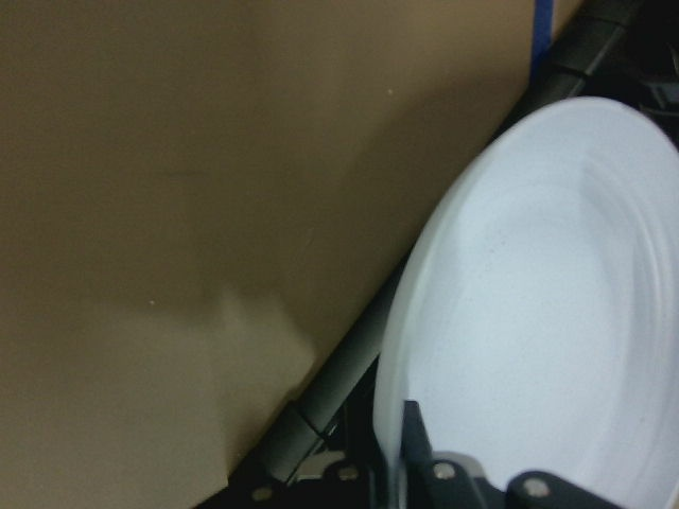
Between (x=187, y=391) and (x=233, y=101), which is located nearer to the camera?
(x=233, y=101)

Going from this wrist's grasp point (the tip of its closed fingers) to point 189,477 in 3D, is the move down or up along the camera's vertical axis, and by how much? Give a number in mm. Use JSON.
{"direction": "down", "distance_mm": 25}

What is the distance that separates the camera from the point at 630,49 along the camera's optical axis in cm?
19.4

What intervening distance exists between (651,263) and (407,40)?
13.6 cm

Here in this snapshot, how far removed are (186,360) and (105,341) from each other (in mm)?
27

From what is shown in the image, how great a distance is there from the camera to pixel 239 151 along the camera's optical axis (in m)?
0.157

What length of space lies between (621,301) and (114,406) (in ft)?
0.662

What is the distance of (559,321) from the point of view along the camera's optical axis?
0.195 metres

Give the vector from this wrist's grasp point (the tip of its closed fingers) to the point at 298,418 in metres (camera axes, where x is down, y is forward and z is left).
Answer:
(0.005, 0.030, 0.029)

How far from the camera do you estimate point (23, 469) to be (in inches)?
6.17

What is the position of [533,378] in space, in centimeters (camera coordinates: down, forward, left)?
(4.8, 19.4, -7.5)

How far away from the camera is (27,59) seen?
0.127m

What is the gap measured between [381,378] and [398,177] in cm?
7.9

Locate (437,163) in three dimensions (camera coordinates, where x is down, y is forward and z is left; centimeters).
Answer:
(-3.6, 19.1, -3.7)

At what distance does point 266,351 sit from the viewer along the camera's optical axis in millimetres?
183

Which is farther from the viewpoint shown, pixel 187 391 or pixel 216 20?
pixel 187 391

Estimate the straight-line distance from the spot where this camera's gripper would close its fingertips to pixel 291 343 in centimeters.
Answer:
4.8

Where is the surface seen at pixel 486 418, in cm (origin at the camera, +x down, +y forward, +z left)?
(6.1, 18.5, -5.4)

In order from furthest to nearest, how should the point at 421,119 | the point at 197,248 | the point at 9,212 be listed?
the point at 421,119 > the point at 197,248 > the point at 9,212

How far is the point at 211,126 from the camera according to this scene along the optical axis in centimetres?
15.1

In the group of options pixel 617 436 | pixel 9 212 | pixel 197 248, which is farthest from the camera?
pixel 617 436

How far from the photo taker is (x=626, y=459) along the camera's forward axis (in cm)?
21.4

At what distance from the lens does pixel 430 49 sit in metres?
0.175

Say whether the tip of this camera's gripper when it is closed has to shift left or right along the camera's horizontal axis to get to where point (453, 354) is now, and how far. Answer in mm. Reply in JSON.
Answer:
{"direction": "right", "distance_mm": 26}

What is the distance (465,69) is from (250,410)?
152mm

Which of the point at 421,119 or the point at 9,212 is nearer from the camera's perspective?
the point at 9,212

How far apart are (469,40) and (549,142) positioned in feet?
0.168
